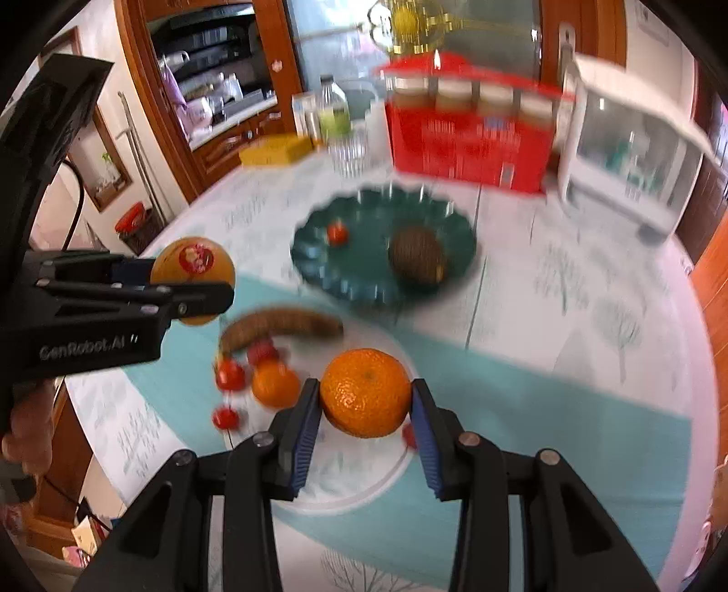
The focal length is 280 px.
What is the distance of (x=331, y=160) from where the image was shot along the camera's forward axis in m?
0.563

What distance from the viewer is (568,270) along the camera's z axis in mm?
308

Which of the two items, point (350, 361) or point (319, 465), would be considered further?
point (319, 465)

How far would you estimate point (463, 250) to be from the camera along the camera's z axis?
1.050ft

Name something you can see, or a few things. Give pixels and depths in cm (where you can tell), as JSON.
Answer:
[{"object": "teal runner", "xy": [546, 410], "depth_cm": 21.7}, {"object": "brown banana", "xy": [282, 326], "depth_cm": 27.8}, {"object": "glass", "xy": [348, 153]}, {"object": "yellow box", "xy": [275, 149], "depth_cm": 55.6}, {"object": "white plate", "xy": [355, 483], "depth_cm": 20.7}, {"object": "white cabinet-like case", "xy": [637, 150]}]

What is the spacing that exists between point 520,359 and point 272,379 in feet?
0.799

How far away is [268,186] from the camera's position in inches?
20.80

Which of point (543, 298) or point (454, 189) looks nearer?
point (543, 298)

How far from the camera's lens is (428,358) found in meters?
0.268

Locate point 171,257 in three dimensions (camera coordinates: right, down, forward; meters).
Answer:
(-0.105, -0.030, 0.122)

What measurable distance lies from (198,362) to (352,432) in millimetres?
275

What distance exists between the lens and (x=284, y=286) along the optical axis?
34.8cm

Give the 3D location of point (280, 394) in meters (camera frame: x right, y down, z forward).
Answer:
(-0.075, 0.072, 0.232)

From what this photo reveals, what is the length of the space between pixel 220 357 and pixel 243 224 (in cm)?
27.8

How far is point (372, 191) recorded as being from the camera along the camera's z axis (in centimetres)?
41.2

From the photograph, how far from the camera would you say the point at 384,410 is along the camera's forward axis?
4.01 inches

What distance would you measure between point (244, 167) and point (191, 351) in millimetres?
567

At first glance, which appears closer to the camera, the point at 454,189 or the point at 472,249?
the point at 472,249
